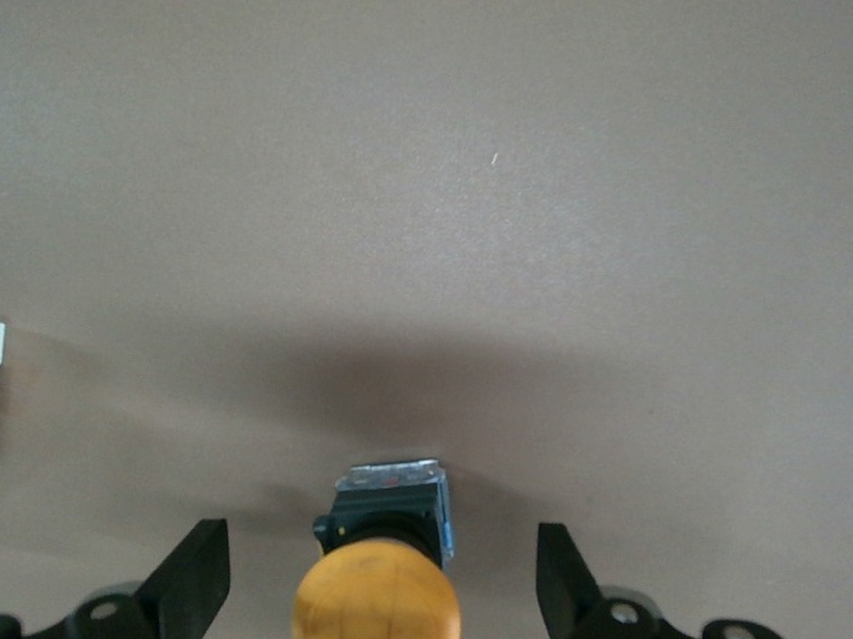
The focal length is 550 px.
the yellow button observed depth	122 millimeters.
